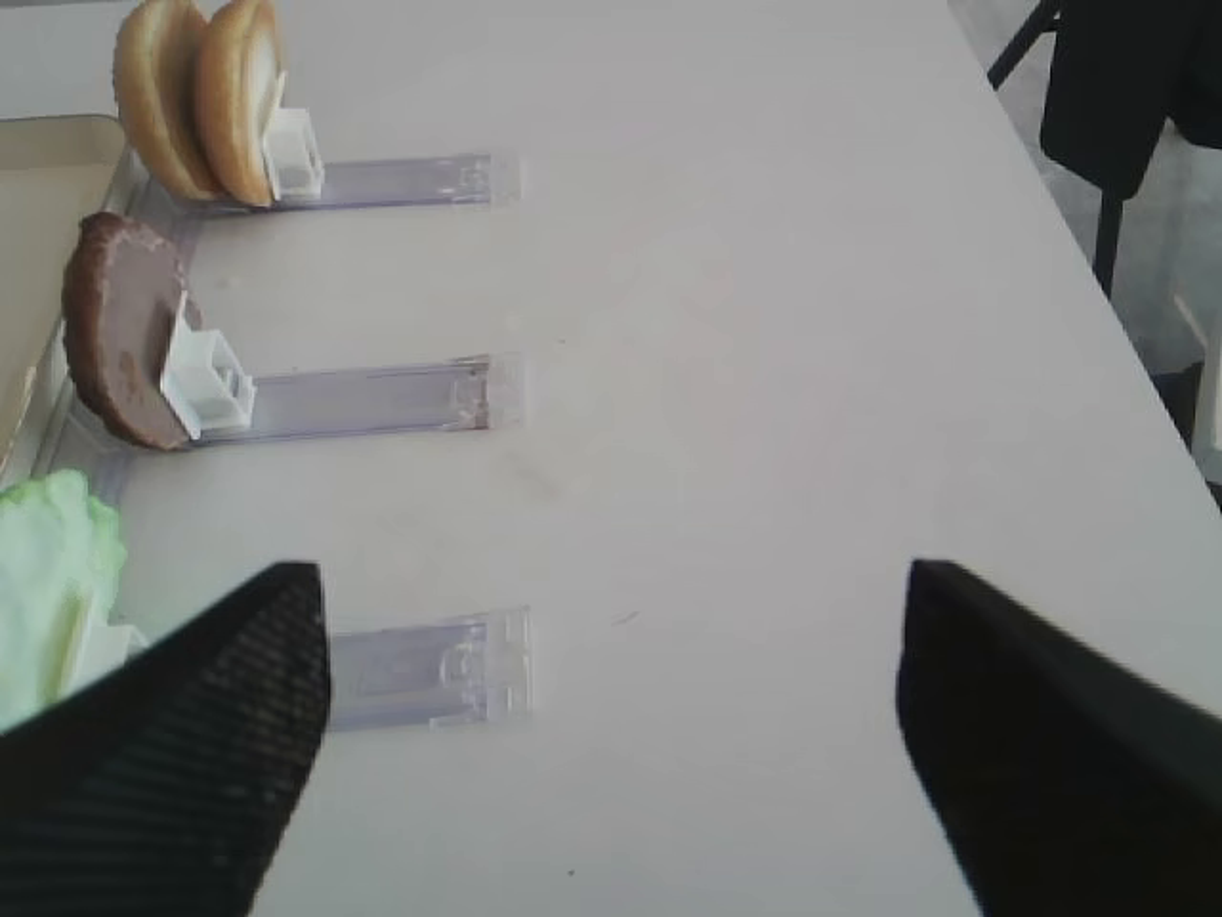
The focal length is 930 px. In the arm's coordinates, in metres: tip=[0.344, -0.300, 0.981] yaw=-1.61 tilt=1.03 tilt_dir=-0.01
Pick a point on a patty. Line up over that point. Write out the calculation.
Patty: pixel (121, 356)
Where the gripper would land: (631, 903)
Gap right in the image ≈ -0.162 m
Gap up in the image ≈ 0.147 m
Image right, in the arm's axes = (cos(yaw), sin(yaw)) = (cos(-1.61), sin(-1.61)) = (-0.039, -0.999)
Image up, in the arm's axes = (-sin(yaw), cos(yaw)) = (0.999, -0.039)
Move = gap right · image right + gap up · image up = -0.162 · (-0.039, -0.999) + 0.147 · (0.999, -0.039) = (0.153, 0.156) m
Goal = tip + move = (0.344, -0.300) + (0.153, 0.156) = (0.497, -0.144) m
Length of the move = √(0.153² + 0.156²) = 0.219 m
Lined up to begin with (within 0.02 m)? 0.219 ≥ 0.02, so no
